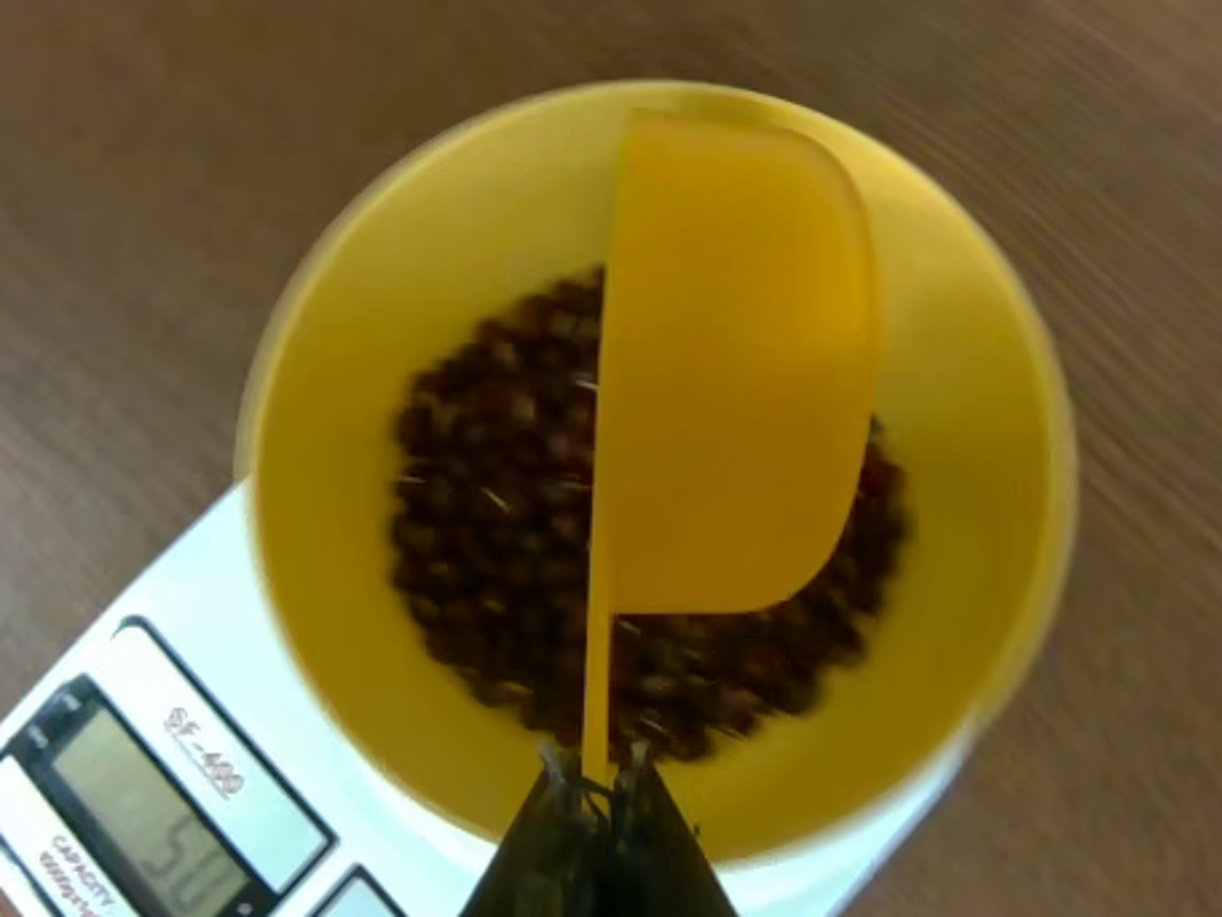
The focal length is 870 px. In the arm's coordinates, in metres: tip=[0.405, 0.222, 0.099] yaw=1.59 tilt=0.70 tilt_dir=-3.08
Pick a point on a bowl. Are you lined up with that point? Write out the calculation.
Bowl: pixel (478, 223)
Going straight down, the gripper lands at: (627, 762)
Error right in the image ≈ -0.026 m
Error up in the image ≈ 0.094 m
Image right, in the arm's axes = (cos(yaw), sin(yaw)) = (cos(1.59), sin(1.59)) = (-0.019, 1.000)
Image up, in the arm's axes = (-sin(yaw), cos(yaw)) = (-1.000, -0.019)
Move = error right · image right + error up · image up = -0.026 · (-0.019, 1.000) + 0.094 · (-1.000, -0.019) = (-0.094, -0.028) m
New position = tip + move = (0.405, 0.222) + (-0.094, -0.028) = (0.311, 0.194) m
Distance to move = √((-0.094)² + (-0.028)²) = 0.098 m
Lined up (within 0.02 m)? 0.098 ≥ 0.02, so no
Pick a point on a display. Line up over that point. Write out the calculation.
Display: pixel (170, 845)
Going straight down, the gripper lands at: (627, 762)
Error right in the image ≈ -0.094 m
Error up in the image ≈ -0.017 m
Image right, in the arm's axes = (cos(yaw), sin(yaw)) = (cos(1.59), sin(1.59)) = (-0.019, 1.000)
Image up, in the arm's axes = (-sin(yaw), cos(yaw)) = (-1.000, -0.019)
Move = error right · image right + error up · image up = -0.094 · (-0.019, 1.000) + (-0.017) · (-1.000, -0.019) = (0.019, -0.094) m
New position = tip + move = (0.405, 0.222) + (0.019, -0.094) = (0.424, 0.128) m
Distance to move = √(0.019² + (-0.094)²) = 0.096 m
Already lined up (within 0.02 m)? 0.096 ≥ 0.02, so no
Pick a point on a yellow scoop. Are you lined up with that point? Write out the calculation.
Yellow scoop: pixel (716, 226)
Going straight down, the gripper lands at: (627, 762)
Error right in the image ≈ 0.013 m
Error up in the image ≈ 0.069 m
Image right, in the arm's axes = (cos(yaw), sin(yaw)) = (cos(1.59), sin(1.59)) = (-0.019, 1.000)
Image up, in the arm's axes = (-sin(yaw), cos(yaw)) = (-1.000, -0.019)
Move = error right · image right + error up · image up = 0.013 · (-0.019, 1.000) + 0.069 · (-1.000, -0.019) = (-0.069, 0.012) m
New position = tip + move = (0.405, 0.222) + (-0.069, 0.012) = (0.336, 0.234) m
Distance to move = √((-0.069)² + 0.012²) = 0.070 m
Lined up (within 0.02 m)? 0.070 ≥ 0.02, so no
